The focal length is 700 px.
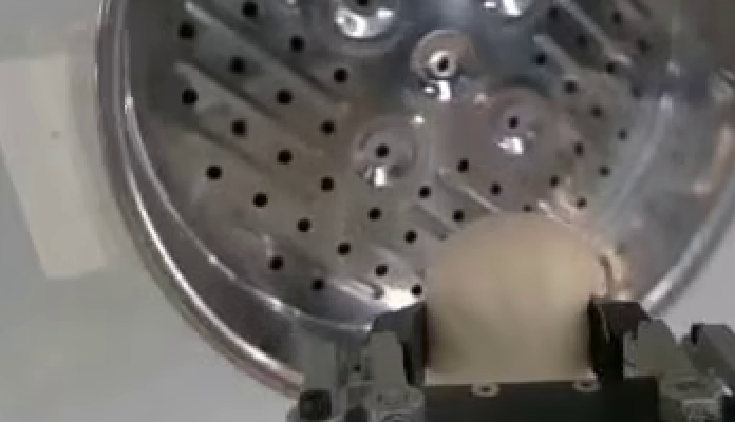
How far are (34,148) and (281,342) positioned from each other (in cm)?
12.0

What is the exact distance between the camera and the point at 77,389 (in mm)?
510

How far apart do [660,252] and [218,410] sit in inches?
13.82

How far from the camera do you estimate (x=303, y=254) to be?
1.150 feet

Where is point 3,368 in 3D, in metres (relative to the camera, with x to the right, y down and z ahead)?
(-0.229, 0.099, 0.490)

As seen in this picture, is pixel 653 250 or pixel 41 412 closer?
pixel 653 250

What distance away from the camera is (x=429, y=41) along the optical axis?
329mm

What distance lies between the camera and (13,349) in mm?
488

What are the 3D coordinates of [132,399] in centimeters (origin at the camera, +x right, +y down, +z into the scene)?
(-16.1, 13.0, 52.5)

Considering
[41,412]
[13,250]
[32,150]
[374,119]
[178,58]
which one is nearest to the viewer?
[32,150]

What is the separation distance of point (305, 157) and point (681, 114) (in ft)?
0.682

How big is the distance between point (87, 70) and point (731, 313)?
2.104ft

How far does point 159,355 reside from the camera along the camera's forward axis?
518mm

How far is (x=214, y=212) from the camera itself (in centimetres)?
33.1

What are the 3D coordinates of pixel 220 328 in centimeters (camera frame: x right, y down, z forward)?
(-5.3, 4.3, 27.4)

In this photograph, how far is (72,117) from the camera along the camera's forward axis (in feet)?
0.831

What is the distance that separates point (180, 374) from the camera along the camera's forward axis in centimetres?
52.9

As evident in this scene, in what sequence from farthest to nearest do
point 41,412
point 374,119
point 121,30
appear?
point 41,412, point 374,119, point 121,30

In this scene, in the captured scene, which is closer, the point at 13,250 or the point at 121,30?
the point at 121,30

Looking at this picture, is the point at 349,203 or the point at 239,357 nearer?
the point at 239,357

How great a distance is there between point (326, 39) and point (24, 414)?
35.0cm

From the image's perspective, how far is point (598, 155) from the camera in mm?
379

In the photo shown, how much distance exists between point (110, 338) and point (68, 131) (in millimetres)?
281
